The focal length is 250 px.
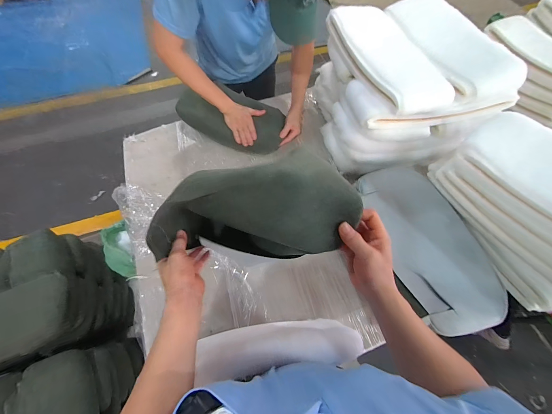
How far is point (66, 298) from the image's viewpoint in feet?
2.910

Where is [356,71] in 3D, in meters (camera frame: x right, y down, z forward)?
(0.246, -0.414, 0.752)

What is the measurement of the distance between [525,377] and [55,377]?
78.25 inches

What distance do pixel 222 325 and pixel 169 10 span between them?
0.872 m

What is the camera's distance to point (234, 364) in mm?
449

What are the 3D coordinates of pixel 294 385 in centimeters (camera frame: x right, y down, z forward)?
(2.3, 22.5, 31.1)

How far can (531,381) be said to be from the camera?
119.1 cm

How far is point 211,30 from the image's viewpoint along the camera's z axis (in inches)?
30.85

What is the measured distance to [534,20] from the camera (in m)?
1.050

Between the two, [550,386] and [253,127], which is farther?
[550,386]

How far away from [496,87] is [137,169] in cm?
120.8

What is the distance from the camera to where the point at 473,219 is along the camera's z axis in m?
0.685

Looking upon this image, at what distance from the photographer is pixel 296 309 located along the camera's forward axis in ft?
2.266

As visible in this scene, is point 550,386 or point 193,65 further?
point 550,386

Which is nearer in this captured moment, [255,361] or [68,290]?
[255,361]

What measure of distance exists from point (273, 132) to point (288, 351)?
0.724m

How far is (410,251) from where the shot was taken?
671 mm

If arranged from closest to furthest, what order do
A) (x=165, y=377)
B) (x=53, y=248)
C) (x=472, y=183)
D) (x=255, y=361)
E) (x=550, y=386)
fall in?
(x=165, y=377) → (x=255, y=361) → (x=472, y=183) → (x=53, y=248) → (x=550, y=386)

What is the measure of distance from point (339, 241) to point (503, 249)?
55.6 cm

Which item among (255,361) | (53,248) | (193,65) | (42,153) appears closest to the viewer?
(255,361)

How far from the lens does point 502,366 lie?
1.258 meters

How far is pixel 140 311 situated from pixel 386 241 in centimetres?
68.3

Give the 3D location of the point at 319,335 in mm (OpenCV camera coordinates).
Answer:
(82, 244, 467)
